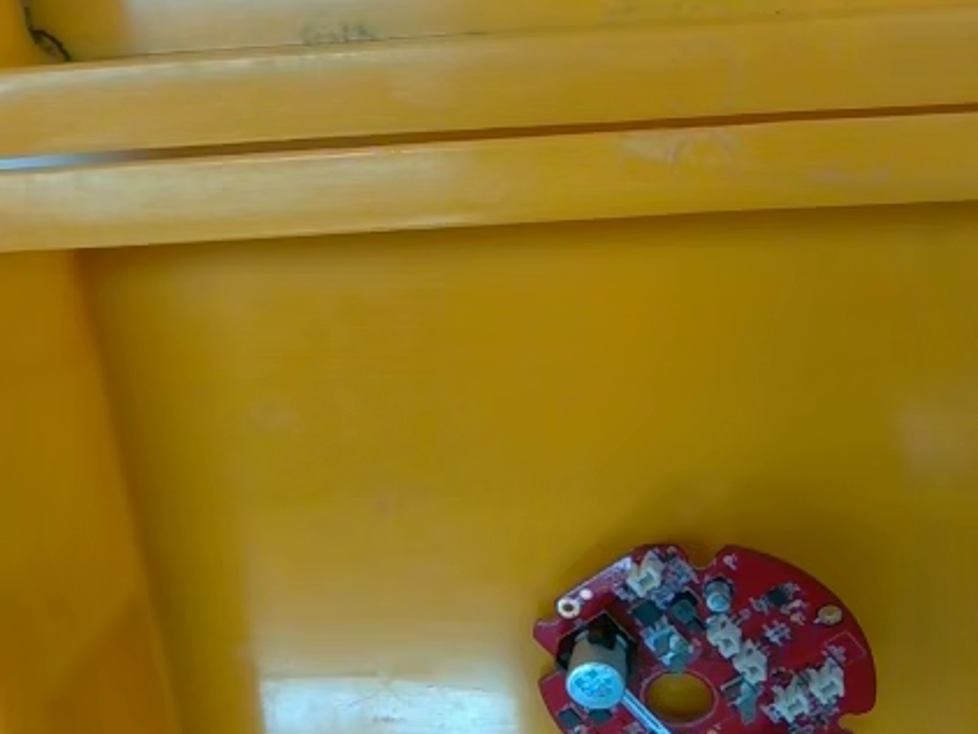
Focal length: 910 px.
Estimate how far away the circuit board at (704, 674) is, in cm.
25.7
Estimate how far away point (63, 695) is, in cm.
22.2
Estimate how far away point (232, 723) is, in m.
0.28
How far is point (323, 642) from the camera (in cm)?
26.6
